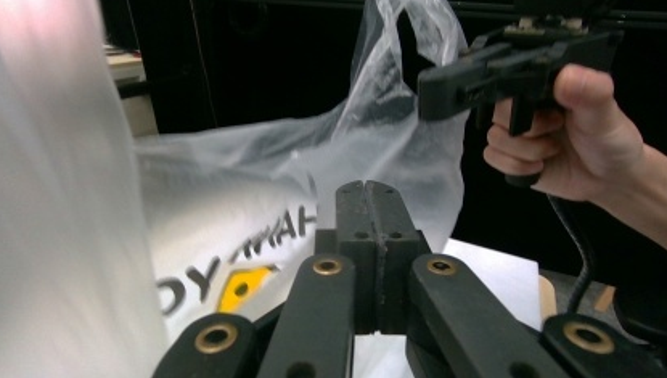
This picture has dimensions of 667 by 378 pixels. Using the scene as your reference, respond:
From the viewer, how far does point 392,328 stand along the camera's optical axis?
81mm

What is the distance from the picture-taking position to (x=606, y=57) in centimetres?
20.4

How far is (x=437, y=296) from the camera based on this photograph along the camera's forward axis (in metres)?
0.062

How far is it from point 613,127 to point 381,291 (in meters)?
0.205

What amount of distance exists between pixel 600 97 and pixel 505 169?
7.7cm

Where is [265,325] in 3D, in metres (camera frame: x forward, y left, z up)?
(0.063, 0.012, -0.025)

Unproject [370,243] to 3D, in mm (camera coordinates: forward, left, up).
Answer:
(82, -9, -13)

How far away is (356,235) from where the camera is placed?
85mm

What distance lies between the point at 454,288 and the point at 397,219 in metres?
0.029

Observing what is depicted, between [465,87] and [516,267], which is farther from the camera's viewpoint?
[516,267]

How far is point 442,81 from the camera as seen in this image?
17.3 centimetres

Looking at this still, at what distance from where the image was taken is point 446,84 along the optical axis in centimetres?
17.4

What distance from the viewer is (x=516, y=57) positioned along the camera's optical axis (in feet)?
0.623

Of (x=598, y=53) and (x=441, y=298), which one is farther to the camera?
(x=598, y=53)

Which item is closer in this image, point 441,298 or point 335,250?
point 441,298

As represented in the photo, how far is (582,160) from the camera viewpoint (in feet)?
0.779
